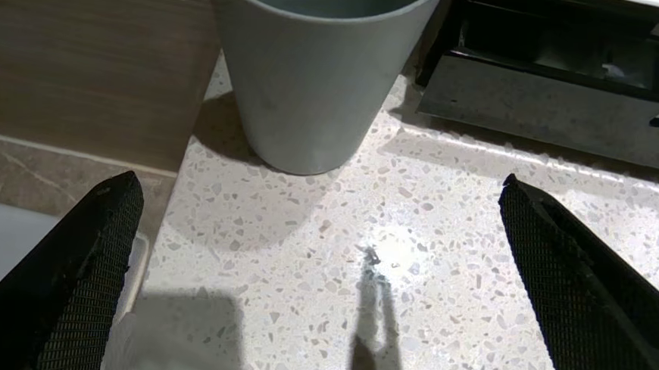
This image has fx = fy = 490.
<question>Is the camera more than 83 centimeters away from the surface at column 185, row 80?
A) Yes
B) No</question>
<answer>B</answer>
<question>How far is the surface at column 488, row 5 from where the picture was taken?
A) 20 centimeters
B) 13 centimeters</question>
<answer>A</answer>
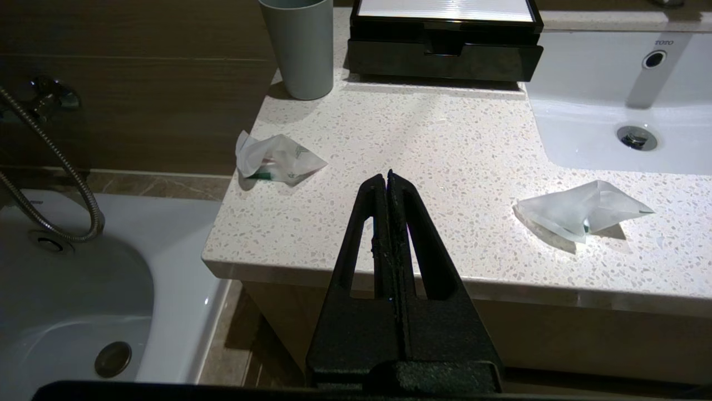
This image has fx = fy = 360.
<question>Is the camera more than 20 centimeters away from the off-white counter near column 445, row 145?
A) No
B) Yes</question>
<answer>B</answer>
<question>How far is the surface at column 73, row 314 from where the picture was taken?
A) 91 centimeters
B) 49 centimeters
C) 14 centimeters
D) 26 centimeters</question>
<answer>A</answer>
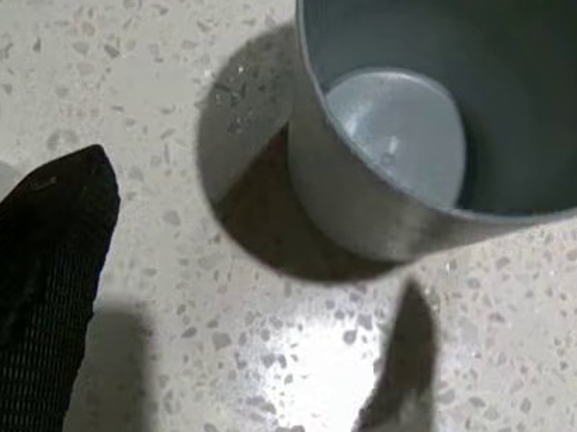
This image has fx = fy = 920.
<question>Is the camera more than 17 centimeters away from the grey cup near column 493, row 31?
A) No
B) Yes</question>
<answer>B</answer>
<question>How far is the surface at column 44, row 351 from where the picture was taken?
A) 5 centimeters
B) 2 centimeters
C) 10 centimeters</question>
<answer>C</answer>
